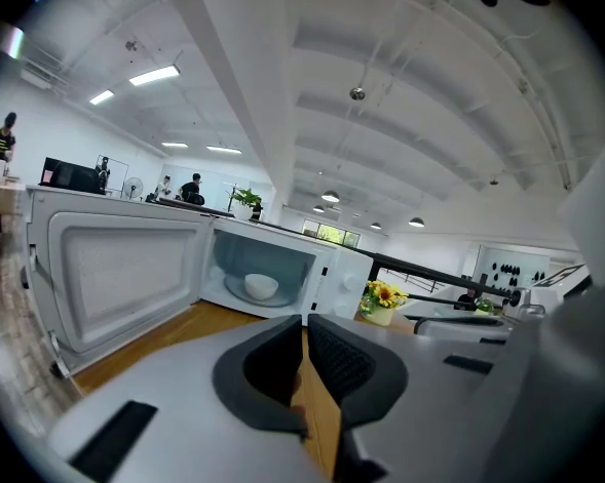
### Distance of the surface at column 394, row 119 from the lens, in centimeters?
231.2 cm

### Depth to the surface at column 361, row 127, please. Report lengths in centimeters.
283.3 cm

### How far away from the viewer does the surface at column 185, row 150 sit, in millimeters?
4195 mm

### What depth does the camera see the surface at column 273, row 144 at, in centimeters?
253.8 cm

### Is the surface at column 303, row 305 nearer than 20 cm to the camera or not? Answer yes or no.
No

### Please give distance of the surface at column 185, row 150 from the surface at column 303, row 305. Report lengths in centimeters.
651.7 cm

